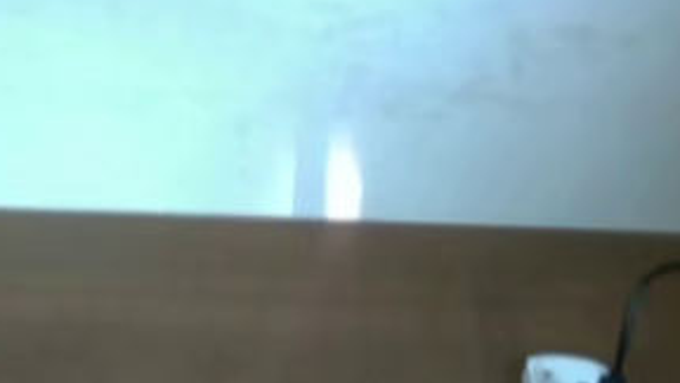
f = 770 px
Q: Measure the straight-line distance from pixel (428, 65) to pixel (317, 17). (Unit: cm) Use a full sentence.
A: The distance from pixel (428, 65) to pixel (317, 17) is 9.9 centimeters.
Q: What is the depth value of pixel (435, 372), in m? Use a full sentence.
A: From where the picture was taken, pixel (435, 372) is about 0.572 meters away.
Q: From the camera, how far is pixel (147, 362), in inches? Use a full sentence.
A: Pixel (147, 362) sits 22.3 inches from the camera.
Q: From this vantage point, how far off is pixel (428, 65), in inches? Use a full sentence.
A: In this image, the depth of pixel (428, 65) is roughly 25.2 inches.
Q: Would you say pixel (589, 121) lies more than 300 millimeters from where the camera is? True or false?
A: true
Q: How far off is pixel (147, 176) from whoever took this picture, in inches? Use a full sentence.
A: The range from the camera to pixel (147, 176) is 27.6 inches.
